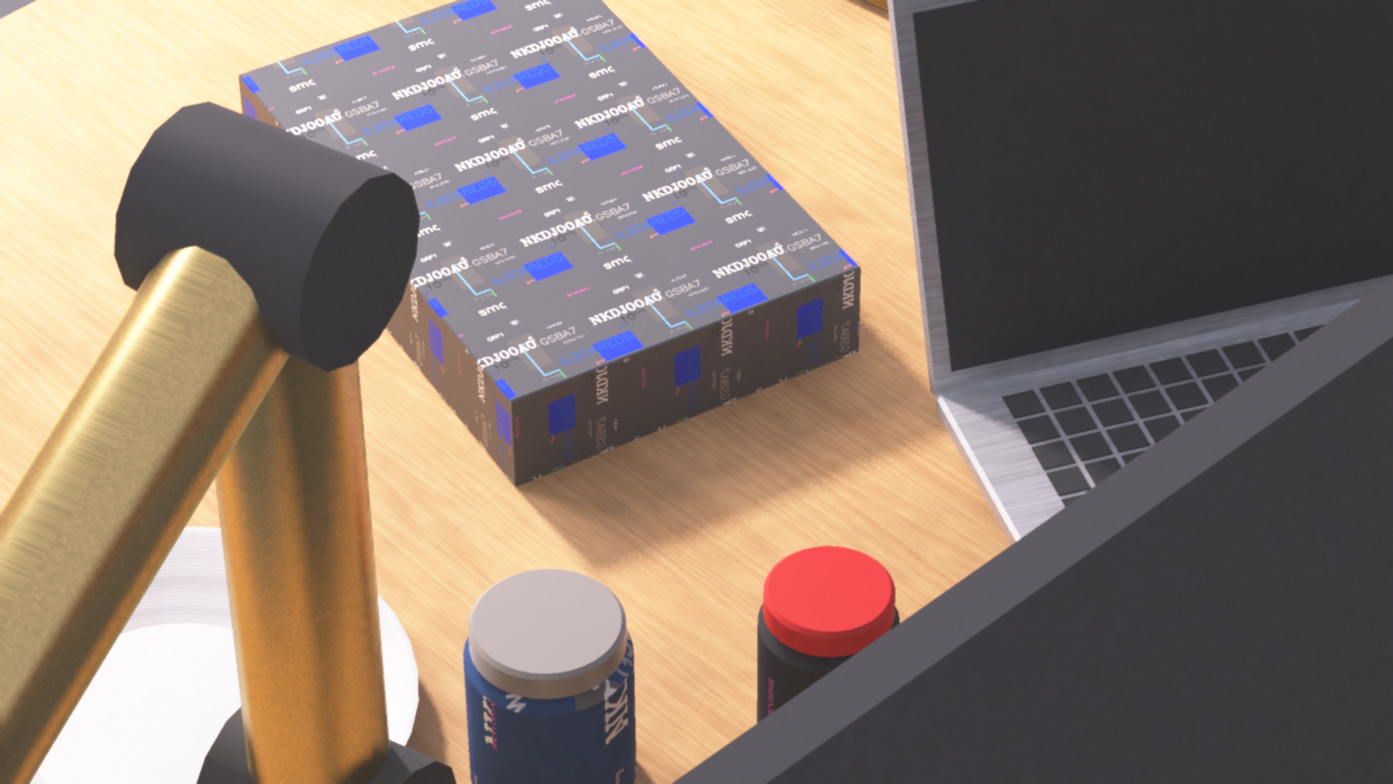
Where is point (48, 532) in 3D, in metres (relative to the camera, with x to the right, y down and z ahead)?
(-0.215, 0.047, 1.350)

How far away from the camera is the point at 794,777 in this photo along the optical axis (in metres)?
1.246

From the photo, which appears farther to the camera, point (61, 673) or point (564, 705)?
point (564, 705)

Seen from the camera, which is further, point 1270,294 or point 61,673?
point 1270,294

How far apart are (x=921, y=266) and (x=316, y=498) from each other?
0.528 metres

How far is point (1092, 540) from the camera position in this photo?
1.315 metres

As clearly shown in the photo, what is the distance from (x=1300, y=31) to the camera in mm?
1947

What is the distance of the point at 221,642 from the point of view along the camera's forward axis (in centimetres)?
183.8

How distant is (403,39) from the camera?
209.4 centimetres

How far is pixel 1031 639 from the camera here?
131.1cm

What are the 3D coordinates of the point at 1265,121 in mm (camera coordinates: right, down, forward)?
(273, -130, 1956)

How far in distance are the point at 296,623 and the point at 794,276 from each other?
0.503 m

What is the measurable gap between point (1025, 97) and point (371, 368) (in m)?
0.345

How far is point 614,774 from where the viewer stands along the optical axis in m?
1.743

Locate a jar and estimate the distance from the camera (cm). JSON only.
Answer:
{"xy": [549, 683], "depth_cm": 169.3}

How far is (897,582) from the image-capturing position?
1.870 m

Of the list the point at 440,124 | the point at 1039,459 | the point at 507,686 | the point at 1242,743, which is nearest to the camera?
the point at 1242,743

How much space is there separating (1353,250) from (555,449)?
406 mm
